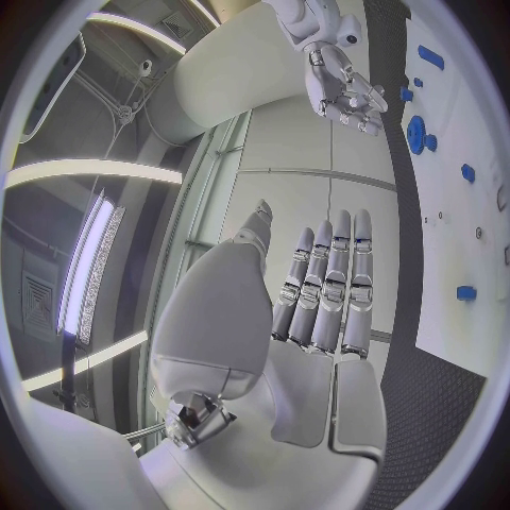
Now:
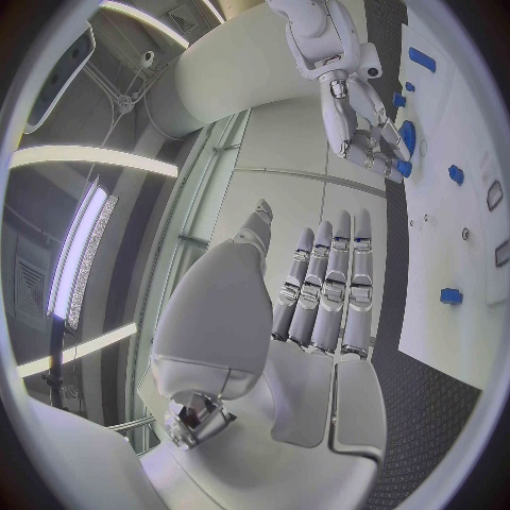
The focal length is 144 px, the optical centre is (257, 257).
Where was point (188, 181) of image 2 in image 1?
[192, 186]
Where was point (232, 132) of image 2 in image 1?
[233, 134]
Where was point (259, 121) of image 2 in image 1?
[261, 122]
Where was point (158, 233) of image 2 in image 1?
[165, 240]
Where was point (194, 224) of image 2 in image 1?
[201, 229]
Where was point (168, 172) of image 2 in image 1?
[172, 179]
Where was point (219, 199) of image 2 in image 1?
[224, 202]
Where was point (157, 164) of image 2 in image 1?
[161, 171]
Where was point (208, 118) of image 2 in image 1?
[209, 122]
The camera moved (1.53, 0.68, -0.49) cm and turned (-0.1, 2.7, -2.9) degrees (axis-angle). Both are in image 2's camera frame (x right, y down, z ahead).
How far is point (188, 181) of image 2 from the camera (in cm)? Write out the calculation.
In image 1: (192, 186)
Lens distortion: too large to triangulate
Depth ≈ 183.7 cm
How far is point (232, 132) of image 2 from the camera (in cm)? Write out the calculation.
In image 1: (233, 134)
Lens distortion: too large to triangulate
Depth ≈ 206.9 cm
